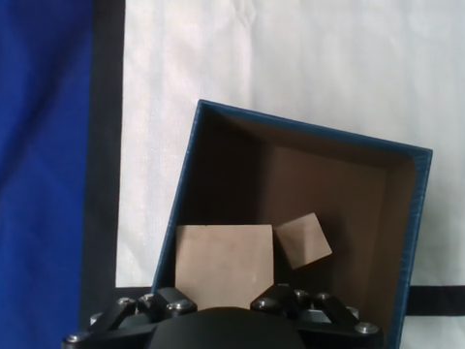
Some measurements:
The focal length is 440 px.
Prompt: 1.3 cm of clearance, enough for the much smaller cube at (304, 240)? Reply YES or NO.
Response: NO

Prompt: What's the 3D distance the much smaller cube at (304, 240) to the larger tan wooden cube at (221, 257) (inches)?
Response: It's about 2.6 in.

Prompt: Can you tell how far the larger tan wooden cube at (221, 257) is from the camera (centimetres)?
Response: Looks like 26.5 cm.

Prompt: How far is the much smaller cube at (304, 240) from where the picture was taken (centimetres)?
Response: 29.8 cm from the camera.

